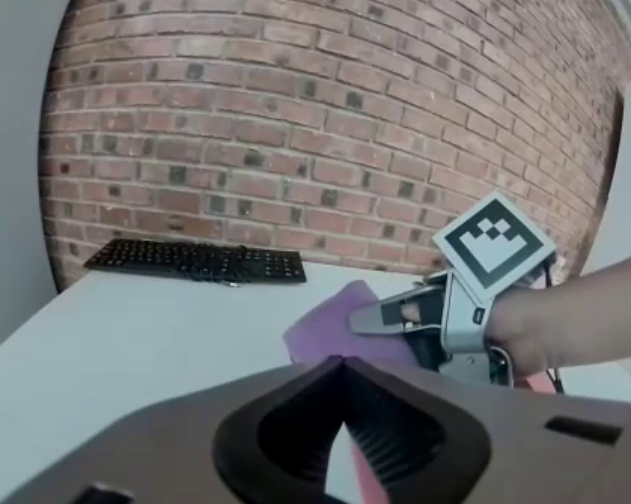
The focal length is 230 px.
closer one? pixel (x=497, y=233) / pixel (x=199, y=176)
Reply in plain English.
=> Pixel (x=497, y=233), I think.
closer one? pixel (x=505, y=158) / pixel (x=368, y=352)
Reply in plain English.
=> Pixel (x=368, y=352), I think.
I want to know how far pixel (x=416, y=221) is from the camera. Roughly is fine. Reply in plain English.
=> 58 cm or so.
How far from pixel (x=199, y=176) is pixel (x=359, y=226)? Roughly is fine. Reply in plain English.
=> About 40 cm.
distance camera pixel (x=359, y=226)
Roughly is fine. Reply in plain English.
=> That's 57 cm.
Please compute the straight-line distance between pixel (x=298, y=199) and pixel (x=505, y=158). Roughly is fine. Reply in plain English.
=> The distance is about 64 cm.
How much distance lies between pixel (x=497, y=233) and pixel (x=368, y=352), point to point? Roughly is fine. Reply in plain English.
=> Close to 16 cm.
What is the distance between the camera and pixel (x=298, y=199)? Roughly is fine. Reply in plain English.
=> 53 cm or so.
